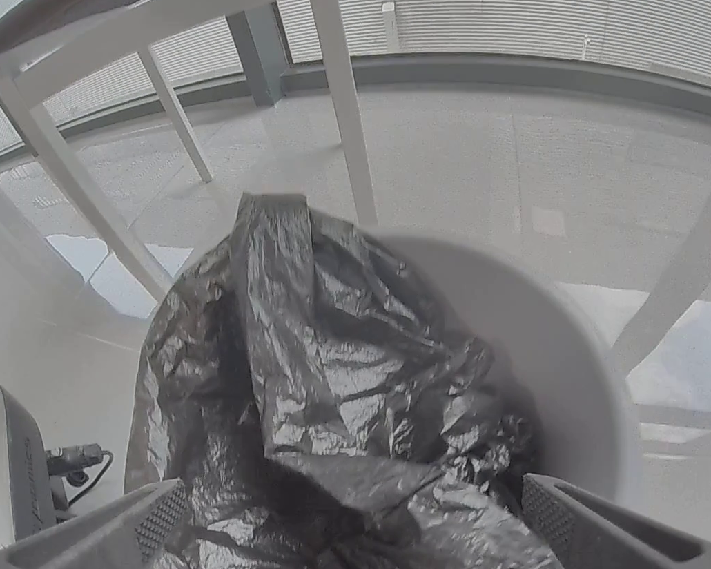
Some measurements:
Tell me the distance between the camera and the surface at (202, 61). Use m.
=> 1.081
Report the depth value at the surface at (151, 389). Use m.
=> 0.160
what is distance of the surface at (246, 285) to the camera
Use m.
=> 0.181
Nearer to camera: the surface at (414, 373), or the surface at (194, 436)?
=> surface at (194, 436)
